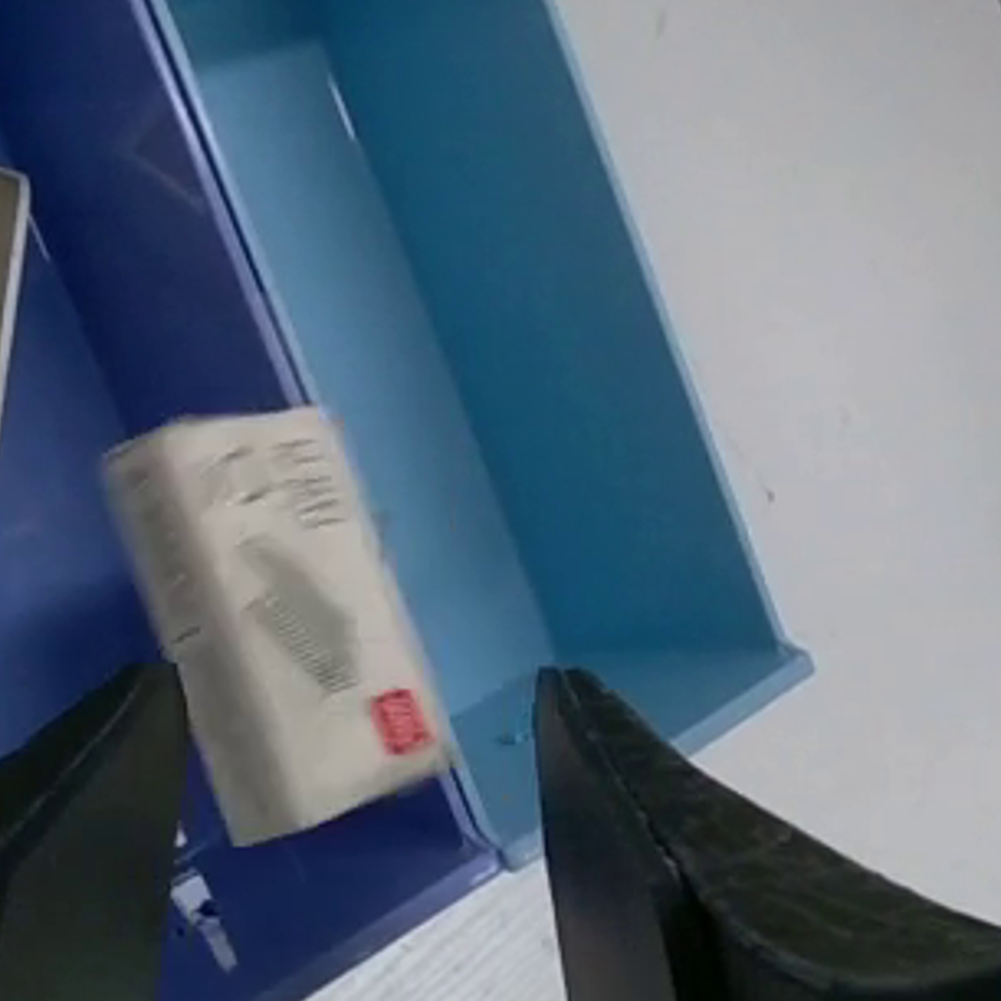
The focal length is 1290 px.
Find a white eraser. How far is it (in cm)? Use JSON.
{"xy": [270, 595], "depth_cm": 16.4}
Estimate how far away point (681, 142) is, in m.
0.331
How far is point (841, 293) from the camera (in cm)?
35.6
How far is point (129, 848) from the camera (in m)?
0.122
